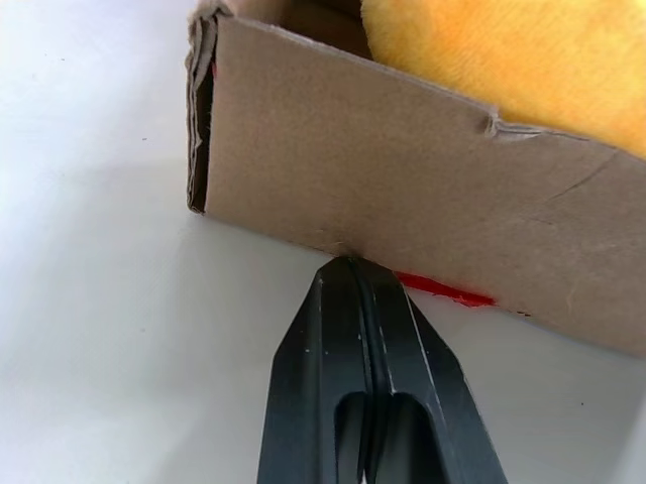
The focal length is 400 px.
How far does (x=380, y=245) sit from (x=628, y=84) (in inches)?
2.11

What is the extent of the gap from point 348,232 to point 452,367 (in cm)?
3.6

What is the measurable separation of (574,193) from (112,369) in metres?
0.098

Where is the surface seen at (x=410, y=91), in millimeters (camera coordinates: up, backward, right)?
(20, -53, 12)

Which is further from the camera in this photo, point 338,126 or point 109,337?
point 109,337

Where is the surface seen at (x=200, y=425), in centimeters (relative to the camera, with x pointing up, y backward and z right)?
(-4.1, -8.8, -2.7)

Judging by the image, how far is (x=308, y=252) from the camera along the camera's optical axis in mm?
102

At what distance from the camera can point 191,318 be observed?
95 millimetres

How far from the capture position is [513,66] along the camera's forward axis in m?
0.067

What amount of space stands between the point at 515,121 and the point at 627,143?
0.071 feet

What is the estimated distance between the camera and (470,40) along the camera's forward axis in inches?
2.64

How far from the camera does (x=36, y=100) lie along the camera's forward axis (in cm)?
11.1

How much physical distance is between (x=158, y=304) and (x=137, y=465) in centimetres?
3.5

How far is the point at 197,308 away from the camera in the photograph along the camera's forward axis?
96 millimetres

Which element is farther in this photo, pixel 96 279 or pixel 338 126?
pixel 96 279

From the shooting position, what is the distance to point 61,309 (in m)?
0.091

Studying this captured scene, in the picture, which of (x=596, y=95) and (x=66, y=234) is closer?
(x=596, y=95)

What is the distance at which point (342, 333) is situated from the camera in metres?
0.065

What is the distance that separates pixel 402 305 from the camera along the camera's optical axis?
70mm

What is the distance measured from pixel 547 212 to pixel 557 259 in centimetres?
1.6

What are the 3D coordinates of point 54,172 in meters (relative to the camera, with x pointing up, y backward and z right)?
(0.018, -0.103, -0.070)
